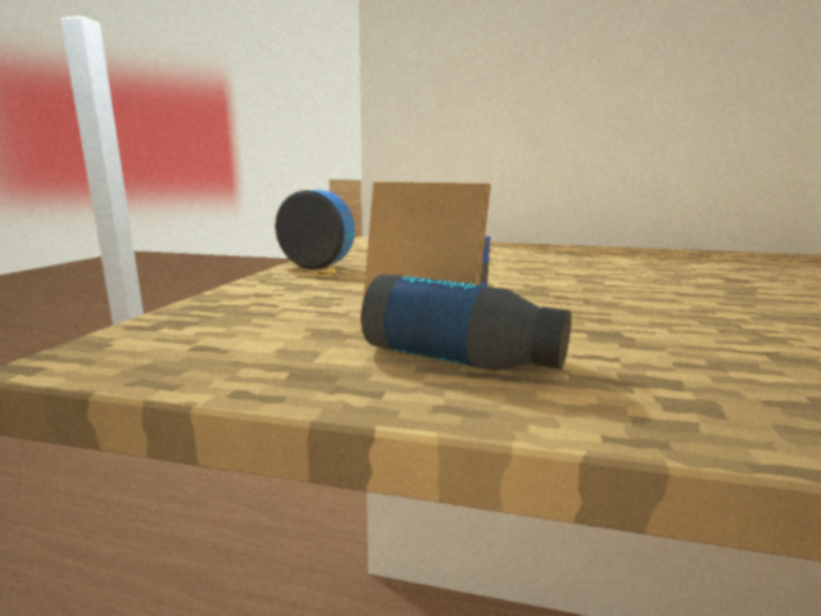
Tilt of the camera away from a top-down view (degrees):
74
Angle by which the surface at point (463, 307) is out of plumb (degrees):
40
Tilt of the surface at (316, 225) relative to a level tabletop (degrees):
90
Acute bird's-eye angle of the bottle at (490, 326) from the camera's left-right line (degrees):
28
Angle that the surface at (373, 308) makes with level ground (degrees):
71
